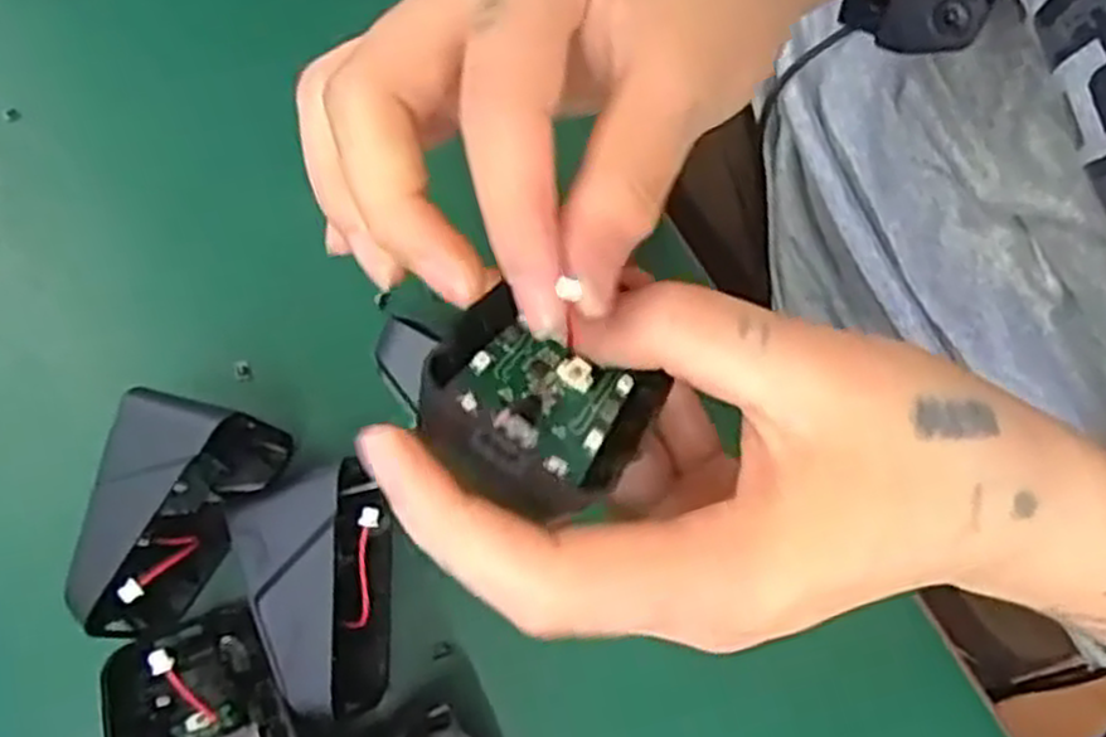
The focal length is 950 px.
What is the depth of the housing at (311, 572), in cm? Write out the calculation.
Opposite edges: (293, 479), (367, 711)
Real span ≈ 6.8 cm
Apparent span = sqrt((367 - 293)^2 + (711 - 479)^2) = 244 px
Depth = focal length * real span / apparent span = 950 * 6.8 / 244 = 26.5 cm
